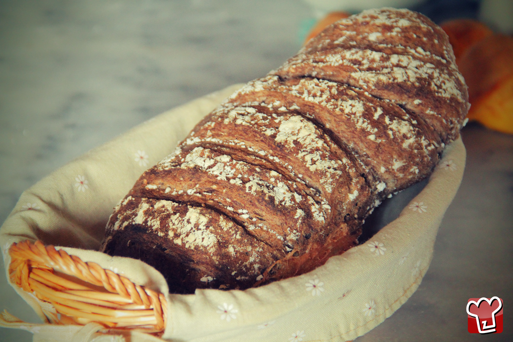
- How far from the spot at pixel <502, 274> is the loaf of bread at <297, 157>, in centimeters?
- About 18.4 cm apart.
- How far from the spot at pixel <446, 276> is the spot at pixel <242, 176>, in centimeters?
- About 17.8 cm apart.
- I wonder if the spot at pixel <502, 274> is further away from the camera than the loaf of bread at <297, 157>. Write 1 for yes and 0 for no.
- 1
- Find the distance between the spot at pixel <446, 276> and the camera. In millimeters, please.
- I'd say 350 mm.
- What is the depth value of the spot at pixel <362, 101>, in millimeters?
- The depth is 307 mm.
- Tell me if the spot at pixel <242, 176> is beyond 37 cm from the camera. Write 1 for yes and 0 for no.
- 0
